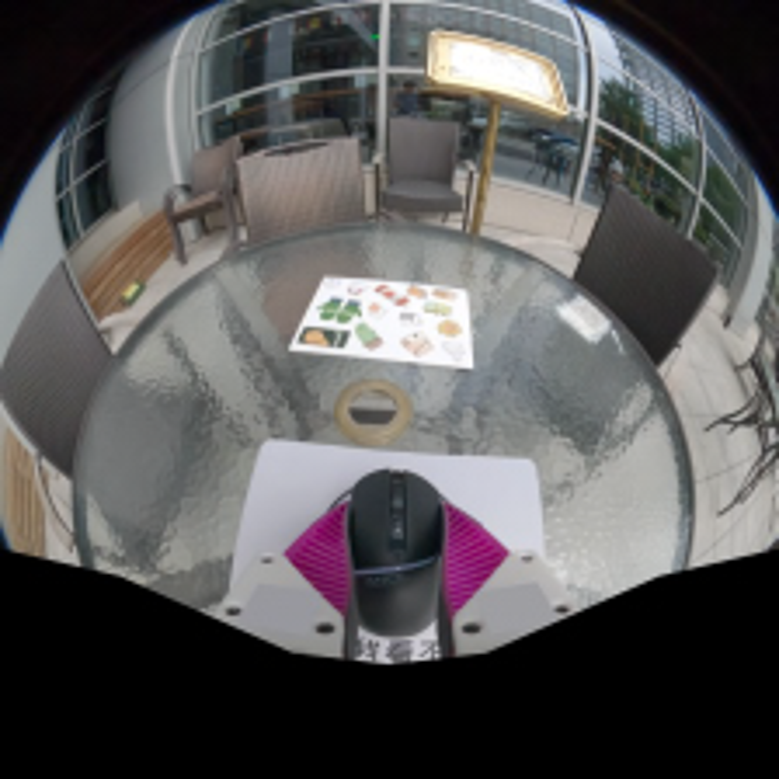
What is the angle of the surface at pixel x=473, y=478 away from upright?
89°
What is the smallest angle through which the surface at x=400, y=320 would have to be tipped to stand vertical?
89°
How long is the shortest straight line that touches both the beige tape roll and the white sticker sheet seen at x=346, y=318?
3.7 cm
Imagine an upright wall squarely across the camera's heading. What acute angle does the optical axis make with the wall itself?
36°
